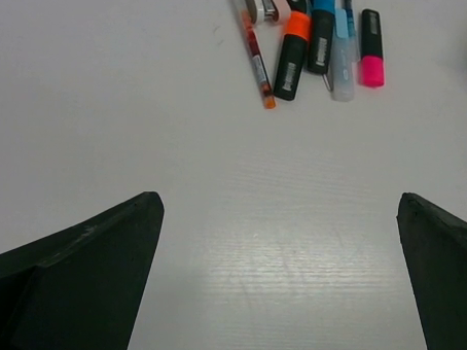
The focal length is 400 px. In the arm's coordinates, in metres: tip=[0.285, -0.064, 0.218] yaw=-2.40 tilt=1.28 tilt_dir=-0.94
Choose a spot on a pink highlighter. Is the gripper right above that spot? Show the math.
Pink highlighter: at (371, 34)
Going straight down, the gripper lands at: (199, 263)
Offset right in the picture ≈ 0.179 m
Offset up in the picture ≈ 0.270 m
Picture right, in the arm's axes = (cos(yaw), sin(yaw)) = (cos(-2.40), sin(-2.40)) = (-0.737, -0.675)
Picture up, in the arm's axes = (-sin(yaw), cos(yaw)) = (0.675, -0.737)
Move = offset right × picture right + offset up × picture up = 0.179 × (-0.737, -0.675) + 0.270 × (0.675, -0.737) = (0.050, -0.320) m
Target = tip + move = (0.285, -0.064) + (0.050, -0.320) = (0.335, -0.384) m
Distance to move = √(0.050² + (-0.320)²) = 0.324 m
Lined up (within 0.02 m)? 0.324 ≥ 0.02, so no
